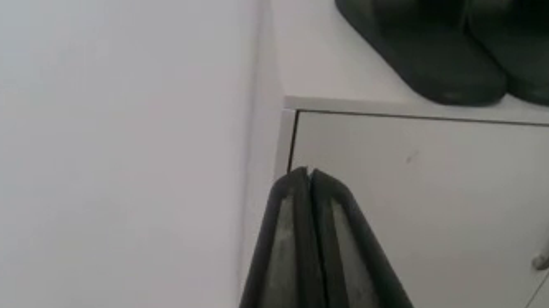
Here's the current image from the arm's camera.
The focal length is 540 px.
Which is further into the scene, the surface at (99, 219) or the surface at (449, 129)? Answer: The surface at (99, 219).
The surface at (315, 83) — depth, in inches? Answer: ~15.6 in.
What is the direct line distance between the surface at (482, 163) and the surface at (99, 219), in inches? Answer: ~23.9 in.
Any idea how far the surface at (427, 277) is from the surface at (218, 124), in inches? Answer: ~14.6 in.
Am I right that the surface at (482, 163) is closer to the camera than the surface at (218, 124), or not? Write 1 for yes and 0 for no. Answer: 1
What depth does the camera see the surface at (427, 277) at, in inches? Answer: ~20.0 in.
